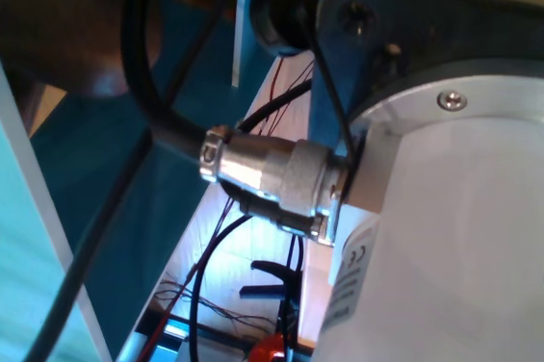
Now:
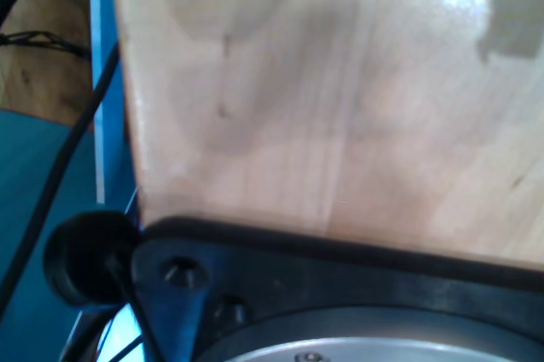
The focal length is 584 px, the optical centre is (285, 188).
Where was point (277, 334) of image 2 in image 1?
[425, 74]
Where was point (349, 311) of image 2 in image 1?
[488, 57]
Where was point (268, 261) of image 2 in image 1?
[427, 8]
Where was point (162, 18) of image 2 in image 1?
out of view
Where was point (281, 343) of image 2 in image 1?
[428, 82]
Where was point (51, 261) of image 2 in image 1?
[256, 7]
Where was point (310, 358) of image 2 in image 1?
[451, 98]
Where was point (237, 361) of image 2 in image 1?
[389, 100]
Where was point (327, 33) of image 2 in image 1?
out of view
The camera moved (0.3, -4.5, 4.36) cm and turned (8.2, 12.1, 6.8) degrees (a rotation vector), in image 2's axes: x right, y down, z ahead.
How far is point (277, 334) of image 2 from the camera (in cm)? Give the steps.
Match in image 1: (425, 74)
Lens distortion: small
Without the rotation = (425, 74) rotated by (-8.2, -12.1, -6.8) degrees = (289, 153)
Disparity in y = 153 − 334 = -181 px
Pixels from centre = 153 − 188 = -35 px
Depth = (focal length × move down − pixels from centre × move ahead) ÷ disparity = (584 × (-4.5) − (-35) × 4.36) ÷ (-181) = (-2628 − (-152.6)) ÷ (-181) = -2475.4 ÷ (-181) = 13.7 cm
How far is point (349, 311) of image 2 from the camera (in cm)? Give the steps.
Match in image 1: (488, 57)
Lens distortion: small
Without the rotation = (488, 57) rotated by (-8.2, -12.1, -6.8) degrees = (344, 132)
Disparity in y = 132 − 311 = -179 px
Pixels from centre = 132 − 188 = -56 px
Depth = (focal length × move down − pixels from centre × move ahead) ÷ disparity = (584 × (-4.5) − (-56) × 4.36) ÷ (-179) = (-2628 − (-244.16)) ÷ (-179) = -2383.84 ÷ (-179) = 13.3 cm
